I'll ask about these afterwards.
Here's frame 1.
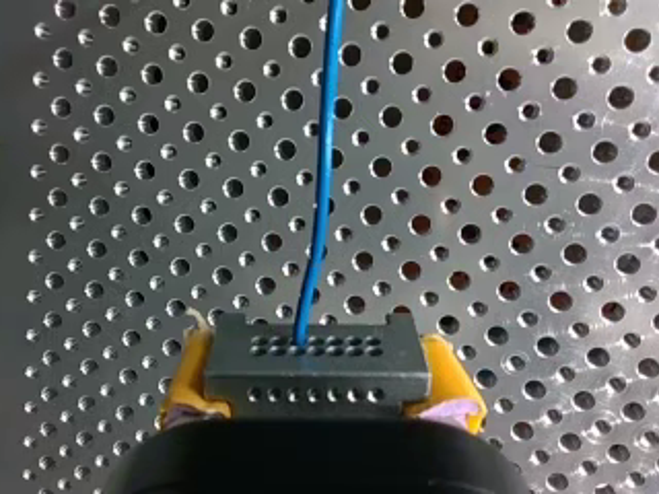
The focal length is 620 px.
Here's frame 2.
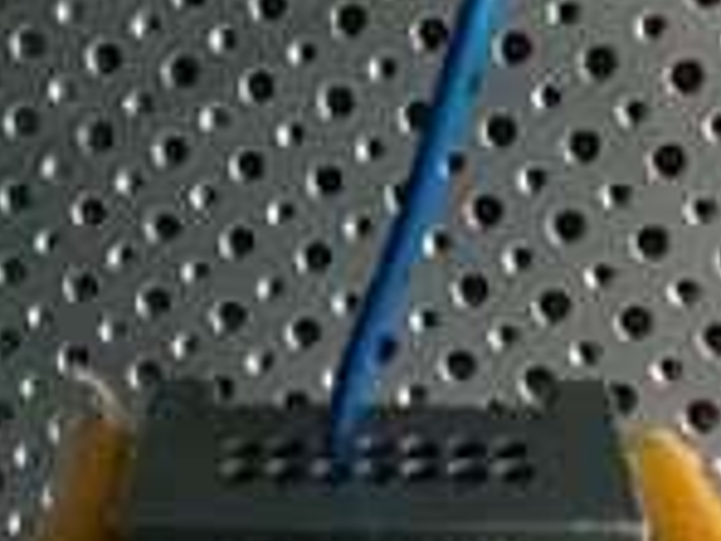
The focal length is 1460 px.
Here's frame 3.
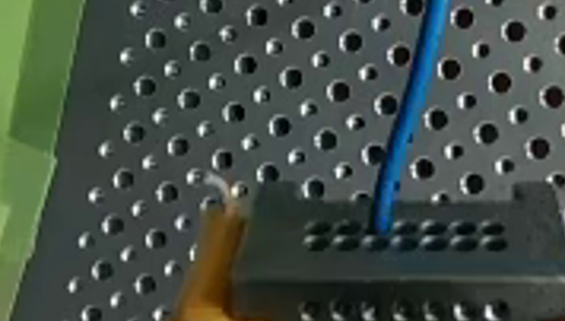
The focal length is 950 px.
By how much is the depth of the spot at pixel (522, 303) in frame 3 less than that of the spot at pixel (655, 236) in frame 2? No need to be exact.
0.24 metres.
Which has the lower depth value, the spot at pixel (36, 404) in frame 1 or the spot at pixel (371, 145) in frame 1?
The spot at pixel (371, 145) in frame 1.
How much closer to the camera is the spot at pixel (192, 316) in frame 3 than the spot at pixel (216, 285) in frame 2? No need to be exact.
0.25 metres.
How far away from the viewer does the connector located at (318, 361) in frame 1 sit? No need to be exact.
Approx. 0.11 metres.
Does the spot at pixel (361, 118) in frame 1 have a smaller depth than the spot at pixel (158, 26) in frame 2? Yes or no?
Yes.
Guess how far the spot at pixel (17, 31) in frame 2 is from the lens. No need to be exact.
Approx. 0.37 metres.
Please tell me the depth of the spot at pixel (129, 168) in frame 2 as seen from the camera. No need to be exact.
Approx. 0.37 metres.
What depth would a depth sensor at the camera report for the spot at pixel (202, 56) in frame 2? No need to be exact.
Approx. 0.36 metres.
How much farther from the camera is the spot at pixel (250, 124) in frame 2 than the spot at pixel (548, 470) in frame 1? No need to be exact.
0.09 metres.
